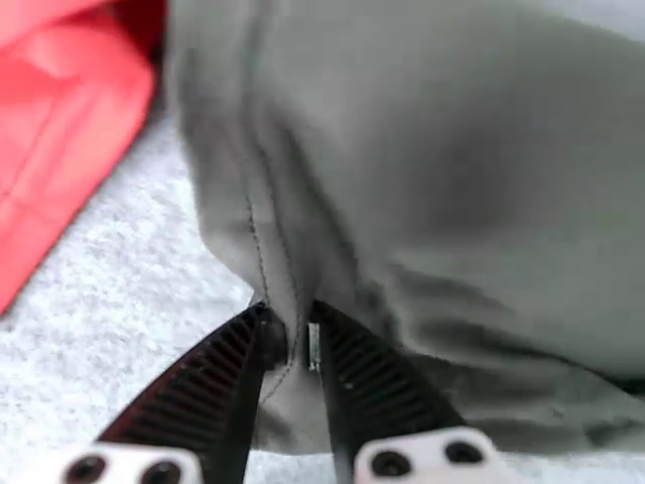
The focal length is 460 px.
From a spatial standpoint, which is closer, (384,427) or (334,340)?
(384,427)

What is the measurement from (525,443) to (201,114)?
0.160 meters

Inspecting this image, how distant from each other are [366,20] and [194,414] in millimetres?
92

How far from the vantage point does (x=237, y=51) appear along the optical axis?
0.365ft

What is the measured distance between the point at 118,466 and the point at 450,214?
0.104 metres

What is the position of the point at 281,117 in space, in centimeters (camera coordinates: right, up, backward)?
(-0.8, 3.1, -12.1)

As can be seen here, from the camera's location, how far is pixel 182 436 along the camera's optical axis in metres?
0.081

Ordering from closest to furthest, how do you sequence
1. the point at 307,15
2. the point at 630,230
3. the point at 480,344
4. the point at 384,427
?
1. the point at 384,427
2. the point at 307,15
3. the point at 630,230
4. the point at 480,344

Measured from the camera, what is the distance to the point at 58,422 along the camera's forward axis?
0.709ft

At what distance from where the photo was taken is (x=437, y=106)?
11.7 centimetres

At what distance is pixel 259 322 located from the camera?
0.390ft

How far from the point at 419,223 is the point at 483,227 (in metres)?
0.019

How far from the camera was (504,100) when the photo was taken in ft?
0.377

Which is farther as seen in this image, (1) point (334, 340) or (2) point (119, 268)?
(2) point (119, 268)

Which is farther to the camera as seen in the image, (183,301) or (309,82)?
(183,301)

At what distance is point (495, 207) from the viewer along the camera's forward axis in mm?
132

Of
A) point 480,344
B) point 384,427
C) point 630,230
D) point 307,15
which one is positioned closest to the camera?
point 384,427

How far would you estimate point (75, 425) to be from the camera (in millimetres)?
216

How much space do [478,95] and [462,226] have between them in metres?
0.039

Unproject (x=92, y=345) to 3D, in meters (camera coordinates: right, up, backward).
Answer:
(-0.087, -0.044, -0.185)

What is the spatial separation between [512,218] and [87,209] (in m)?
0.131

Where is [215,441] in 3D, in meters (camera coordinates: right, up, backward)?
(-0.017, -0.036, -0.080)

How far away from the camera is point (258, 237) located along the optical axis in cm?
13.7
